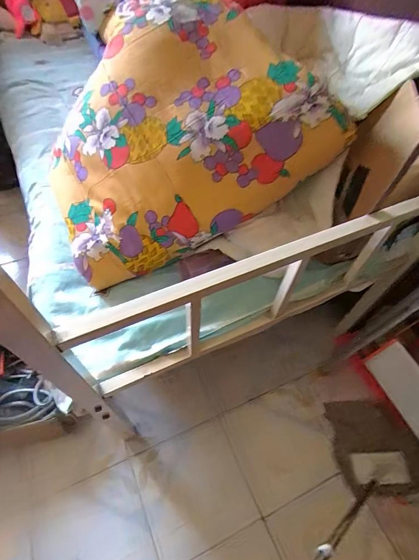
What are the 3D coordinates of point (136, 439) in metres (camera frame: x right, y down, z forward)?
(-0.221, 0.484, 0.972)

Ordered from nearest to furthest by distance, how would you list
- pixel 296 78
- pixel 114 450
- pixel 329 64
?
pixel 296 78
pixel 329 64
pixel 114 450

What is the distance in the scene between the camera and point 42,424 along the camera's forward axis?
956mm

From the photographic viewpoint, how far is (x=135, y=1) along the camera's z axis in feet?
3.367

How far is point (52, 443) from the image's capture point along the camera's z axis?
0.944m

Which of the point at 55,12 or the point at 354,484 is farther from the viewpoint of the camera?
the point at 55,12

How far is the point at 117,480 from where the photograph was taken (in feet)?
2.998

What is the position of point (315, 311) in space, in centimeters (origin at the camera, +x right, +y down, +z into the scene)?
(38.0, 11.2, 116.1)

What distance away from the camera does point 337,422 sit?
1.035 meters

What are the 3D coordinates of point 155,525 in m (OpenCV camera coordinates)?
(-0.146, 0.668, 0.869)

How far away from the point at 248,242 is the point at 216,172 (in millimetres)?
194

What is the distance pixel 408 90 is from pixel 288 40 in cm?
39.4

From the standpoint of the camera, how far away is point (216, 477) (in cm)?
97.0

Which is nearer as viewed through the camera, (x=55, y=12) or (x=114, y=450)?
(x=114, y=450)

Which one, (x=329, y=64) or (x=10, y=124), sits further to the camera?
(x=10, y=124)

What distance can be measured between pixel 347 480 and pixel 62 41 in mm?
1976

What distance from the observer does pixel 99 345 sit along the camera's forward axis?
0.657 m

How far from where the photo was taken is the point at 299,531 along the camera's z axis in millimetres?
895

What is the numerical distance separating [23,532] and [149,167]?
0.992 meters

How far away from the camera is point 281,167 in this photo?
656 millimetres

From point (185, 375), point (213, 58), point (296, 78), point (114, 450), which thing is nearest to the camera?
point (296, 78)

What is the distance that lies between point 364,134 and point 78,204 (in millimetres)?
672

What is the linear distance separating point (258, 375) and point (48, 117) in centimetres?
111.6
